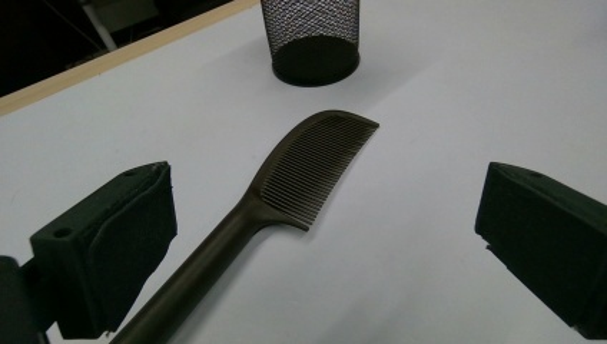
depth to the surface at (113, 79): 0.320m.
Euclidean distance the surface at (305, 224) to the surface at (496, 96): 0.182m.
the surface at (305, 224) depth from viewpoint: 0.177m.
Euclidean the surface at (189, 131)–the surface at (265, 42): 0.147m.
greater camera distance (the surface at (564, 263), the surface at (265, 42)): The surface at (265, 42).
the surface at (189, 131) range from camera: 0.250m.
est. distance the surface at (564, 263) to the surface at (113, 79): 0.377m.
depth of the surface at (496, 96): 0.238m.
